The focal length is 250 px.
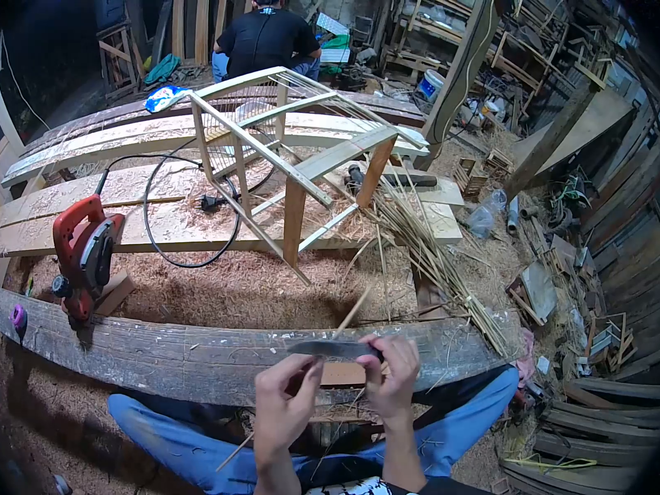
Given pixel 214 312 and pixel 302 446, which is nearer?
pixel 302 446

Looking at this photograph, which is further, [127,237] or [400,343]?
[127,237]

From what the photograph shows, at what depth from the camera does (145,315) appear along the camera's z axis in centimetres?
66.8

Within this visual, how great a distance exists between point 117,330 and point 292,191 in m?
0.402

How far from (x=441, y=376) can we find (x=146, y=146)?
0.956 metres

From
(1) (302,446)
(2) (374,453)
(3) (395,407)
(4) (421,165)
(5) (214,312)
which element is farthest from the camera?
(4) (421,165)

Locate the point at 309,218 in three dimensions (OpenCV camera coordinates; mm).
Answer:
(-44, -62, 531)

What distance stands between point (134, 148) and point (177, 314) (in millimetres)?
556

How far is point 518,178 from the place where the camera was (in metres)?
1.377

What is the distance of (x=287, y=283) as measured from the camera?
2.917 ft

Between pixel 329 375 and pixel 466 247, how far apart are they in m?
1.288

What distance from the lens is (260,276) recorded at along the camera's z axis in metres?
0.871

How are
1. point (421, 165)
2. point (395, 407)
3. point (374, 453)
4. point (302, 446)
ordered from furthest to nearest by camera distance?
1. point (421, 165)
2. point (302, 446)
3. point (374, 453)
4. point (395, 407)

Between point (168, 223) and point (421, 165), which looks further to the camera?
point (421, 165)

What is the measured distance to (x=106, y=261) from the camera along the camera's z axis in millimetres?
352

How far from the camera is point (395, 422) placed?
28.0 centimetres

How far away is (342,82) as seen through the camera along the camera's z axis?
6.260 ft

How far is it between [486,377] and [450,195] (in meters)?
0.512

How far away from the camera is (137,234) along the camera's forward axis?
1.441 ft

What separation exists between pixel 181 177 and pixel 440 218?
2.172 ft

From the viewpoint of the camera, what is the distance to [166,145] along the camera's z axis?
59.3 centimetres

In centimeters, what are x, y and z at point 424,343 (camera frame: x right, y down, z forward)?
(17.7, 17.8, 42.6)

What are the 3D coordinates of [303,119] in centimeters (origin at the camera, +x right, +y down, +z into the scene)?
(-8.0, -39.8, 71.8)
